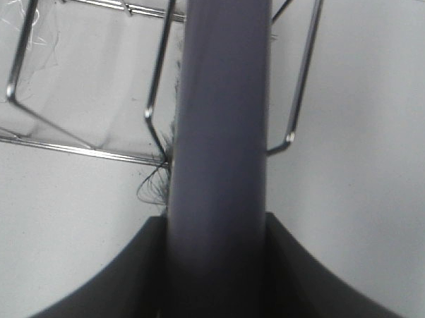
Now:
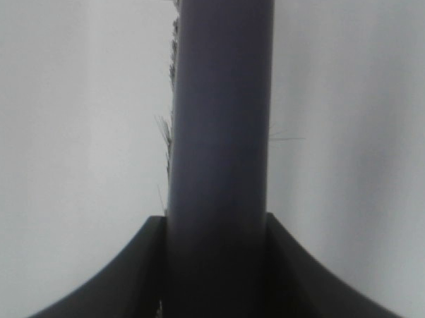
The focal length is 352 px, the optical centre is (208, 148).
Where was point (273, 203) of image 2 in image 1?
out of view
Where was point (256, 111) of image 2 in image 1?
moved
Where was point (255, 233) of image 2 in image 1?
on the gripper
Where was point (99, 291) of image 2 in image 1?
on the gripper
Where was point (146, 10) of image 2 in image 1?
[90, 174]
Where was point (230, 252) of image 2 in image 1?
moved
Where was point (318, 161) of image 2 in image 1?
out of view
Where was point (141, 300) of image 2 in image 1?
on the gripper
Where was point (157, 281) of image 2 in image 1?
on the gripper
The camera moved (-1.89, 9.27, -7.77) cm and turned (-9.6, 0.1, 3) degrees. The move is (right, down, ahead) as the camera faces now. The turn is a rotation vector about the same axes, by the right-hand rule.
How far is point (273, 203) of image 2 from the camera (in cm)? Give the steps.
Same point in image 1: out of view, so can't triangulate
Depth by eye ~ 29.3 cm
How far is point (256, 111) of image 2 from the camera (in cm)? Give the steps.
Same point in image 1: it moved, so can't triangulate
Depth by eye ~ 10.9 cm
